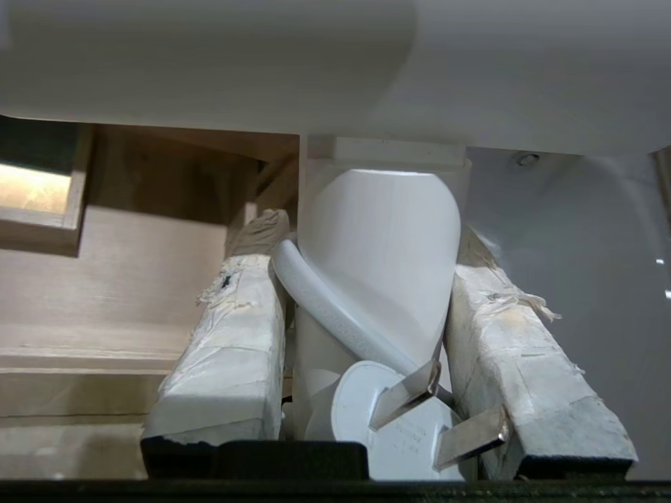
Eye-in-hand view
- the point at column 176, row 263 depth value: 838 mm
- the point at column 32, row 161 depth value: 789 mm
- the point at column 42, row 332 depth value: 695 mm
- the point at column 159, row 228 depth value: 838 mm
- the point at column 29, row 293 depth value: 700 mm
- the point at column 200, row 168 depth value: 913 mm
